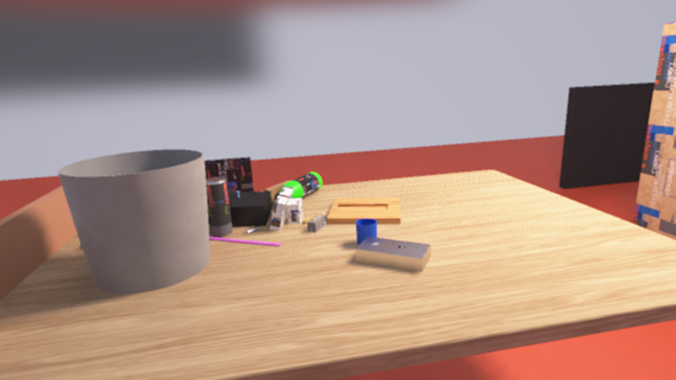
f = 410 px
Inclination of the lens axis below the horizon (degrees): 16
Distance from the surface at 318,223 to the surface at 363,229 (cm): 14.8
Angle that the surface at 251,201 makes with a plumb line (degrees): 89
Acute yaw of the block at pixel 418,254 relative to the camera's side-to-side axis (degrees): 24
